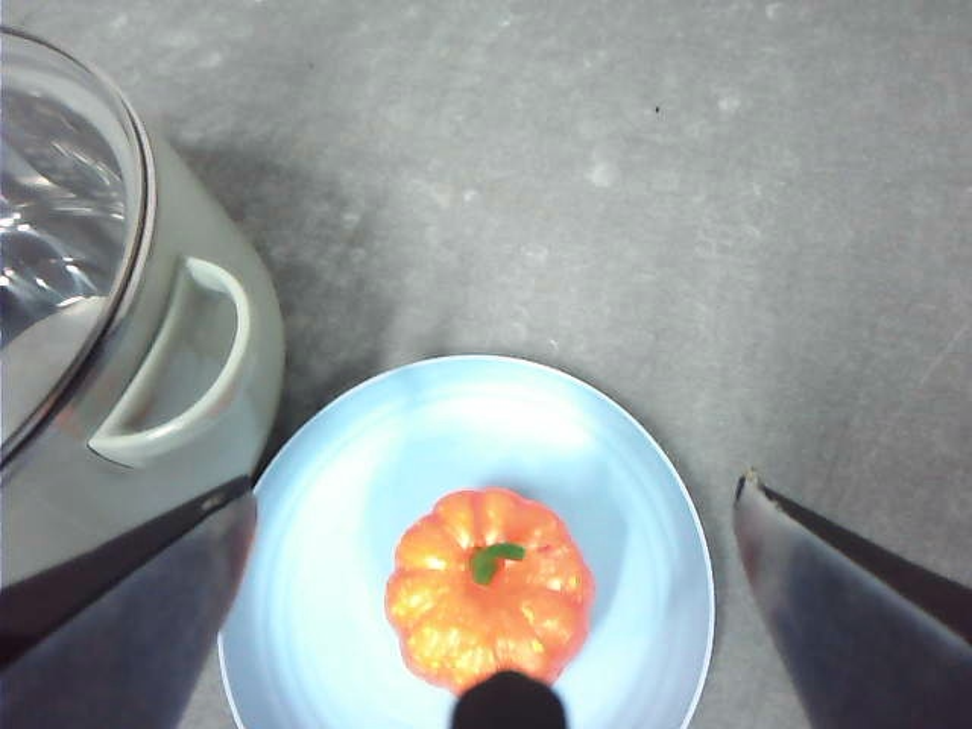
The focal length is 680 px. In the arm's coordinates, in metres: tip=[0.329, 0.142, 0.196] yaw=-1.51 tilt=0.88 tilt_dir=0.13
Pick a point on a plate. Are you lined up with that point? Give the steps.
Plate: pixel (430, 429)
Where the gripper would land if it went straight down: (520, 605)
Offset right in the picture ≈ -0.043 m
Offset up in the picture ≈ 0.087 m
Picture right, in the arm's axes = (cos(yaw), sin(yaw)) = (cos(-1.51), sin(-1.51)) = (0.061, -0.998)
Picture up, in the arm's axes = (-sin(yaw), cos(yaw)) = (0.998, 0.061)
Move = offset right * picture right + offset up * picture up = -0.043 * (0.061, -0.998) + 0.087 * (0.998, 0.061) = (0.084, 0.048) m
New position = tip + move = (0.329, 0.142) + (0.084, 0.048) = (0.413, 0.190) m
Distance to move = sqrt(0.084^2 + 0.048^2) = 0.097 m
Lined up (within 0.02 m)? 0.097 >= 0.02, so no
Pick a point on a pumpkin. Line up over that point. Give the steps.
Pumpkin: pixel (491, 583)
Where the gripper would land if it went straight down: (520, 605)
Offset right in the picture ≈ -0.010 m
Offset up in the picture ≈ 0.008 m
Picture right, in the arm's axes = (cos(yaw), sin(yaw)) = (cos(-1.51), sin(-1.51)) = (0.061, -0.998)
Picture up, in the arm's axes = (-sin(yaw), cos(yaw)) = (0.998, 0.061)
Move = offset right * picture right + offset up * picture up = -0.010 * (0.061, -0.998) + 0.008 * (0.998, 0.061) = (0.007, 0.010) m
New position = tip + move = (0.329, 0.142) + (0.007, 0.010) = (0.336, 0.152) m
Distance to move = sqrt(0.007^2 + 0.010^2) = 0.012 m
Already lined up (within 0.02 m)? 0.012 < 0.02, so yes
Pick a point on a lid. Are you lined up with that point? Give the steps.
Lid: pixel (72, 183)
Where the gripper would land if it went straight down: (520, 605)
Offset right in the picture ≈ -0.198 m
Offset up in the picture ≈ 0.175 m
Picture right, in the arm's axes = (cos(yaw), sin(yaw)) = (cos(-1.51), sin(-1.51)) = (0.061, -0.998)
Picture up, in the arm's axes = (-sin(yaw), cos(yaw)) = (0.998, 0.061)
Move = offset right * picture right + offset up * picture up = -0.198 * (0.061, -0.998) + 0.175 * (0.998, 0.061) = (0.163, 0.208) m
New position = tip + move = (0.329, 0.142) + (0.163, 0.208) = (0.492, 0.350) m
Distance to move = sqrt(0.163^2 + 0.208^2) = 0.264 m
Lined up (within 0.02 m)? 0.264 >= 0.02, so no
